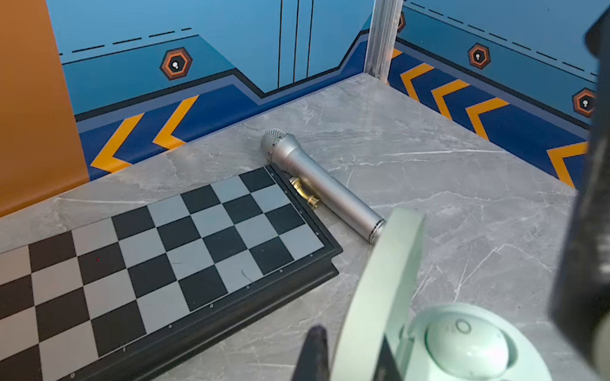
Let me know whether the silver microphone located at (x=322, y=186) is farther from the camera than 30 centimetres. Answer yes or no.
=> yes
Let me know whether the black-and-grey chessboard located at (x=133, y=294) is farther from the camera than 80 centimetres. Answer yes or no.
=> no
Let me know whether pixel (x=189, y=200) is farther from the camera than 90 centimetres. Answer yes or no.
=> no
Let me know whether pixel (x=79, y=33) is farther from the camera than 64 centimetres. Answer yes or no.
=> no
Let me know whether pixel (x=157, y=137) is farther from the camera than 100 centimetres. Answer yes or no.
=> no
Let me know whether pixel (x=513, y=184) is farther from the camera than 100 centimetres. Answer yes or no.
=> no
